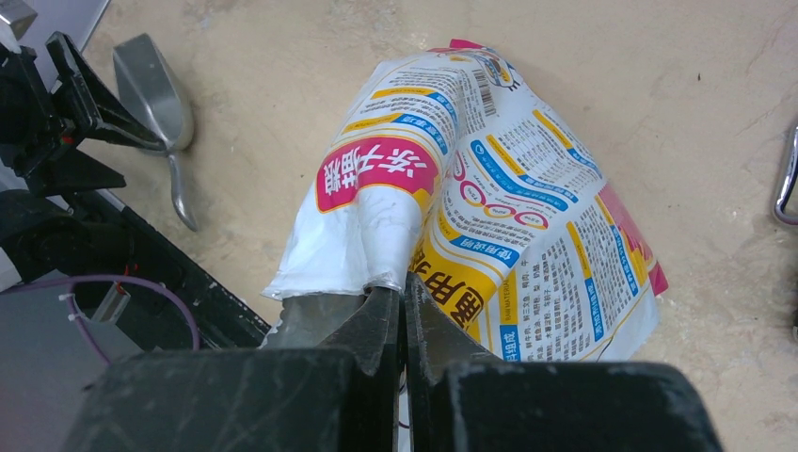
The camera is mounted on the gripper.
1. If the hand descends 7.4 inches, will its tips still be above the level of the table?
Yes.
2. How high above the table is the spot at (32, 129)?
Around 6.9 inches.
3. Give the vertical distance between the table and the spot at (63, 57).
Around 6.5 inches.
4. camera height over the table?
Around 16.9 inches.
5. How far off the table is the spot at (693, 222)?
Around 0.0 inches.
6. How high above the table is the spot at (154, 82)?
Around 1.4 inches.
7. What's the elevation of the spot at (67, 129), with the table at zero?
Around 6.7 inches.
